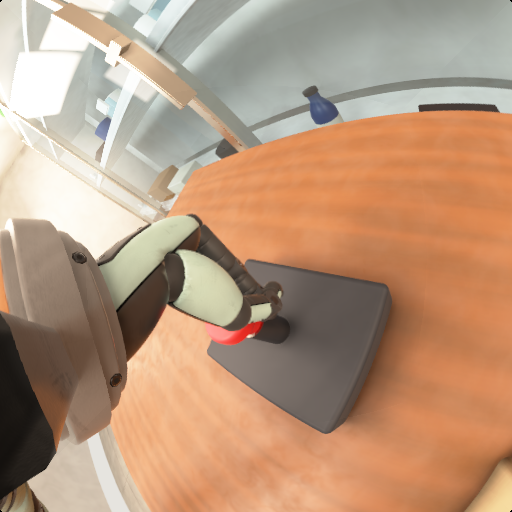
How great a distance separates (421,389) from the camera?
120mm

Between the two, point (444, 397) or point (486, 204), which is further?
point (486, 204)

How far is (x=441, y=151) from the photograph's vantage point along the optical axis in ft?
0.611

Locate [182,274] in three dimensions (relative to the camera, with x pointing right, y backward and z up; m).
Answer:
(-0.027, -0.076, -0.007)

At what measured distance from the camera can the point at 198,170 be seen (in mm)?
720

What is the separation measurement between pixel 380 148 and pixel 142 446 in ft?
2.299

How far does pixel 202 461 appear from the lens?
20.4 cm

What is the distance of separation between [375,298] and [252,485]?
0.836 feet

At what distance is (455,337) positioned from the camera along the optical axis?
0.120 m

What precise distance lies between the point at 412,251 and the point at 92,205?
157.51 inches

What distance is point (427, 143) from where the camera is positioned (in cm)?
20.4

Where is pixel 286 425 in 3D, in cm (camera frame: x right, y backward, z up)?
(3.2, -17.8, -17.8)

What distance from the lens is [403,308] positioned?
0.164m

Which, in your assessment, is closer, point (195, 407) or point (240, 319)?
point (240, 319)

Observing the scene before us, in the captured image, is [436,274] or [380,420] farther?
[436,274]

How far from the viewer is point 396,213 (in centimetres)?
20.7

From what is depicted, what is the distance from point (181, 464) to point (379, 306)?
0.371 meters

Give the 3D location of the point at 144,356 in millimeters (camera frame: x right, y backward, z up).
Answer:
(-254, -413, -229)

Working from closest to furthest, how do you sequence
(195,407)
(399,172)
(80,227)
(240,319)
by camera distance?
1. (240,319)
2. (399,172)
3. (195,407)
4. (80,227)

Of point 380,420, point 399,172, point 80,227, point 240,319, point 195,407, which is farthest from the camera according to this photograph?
point 80,227

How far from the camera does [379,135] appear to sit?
0.873ft

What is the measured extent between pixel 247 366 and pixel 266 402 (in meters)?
0.061

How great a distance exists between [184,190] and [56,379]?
77.4 cm
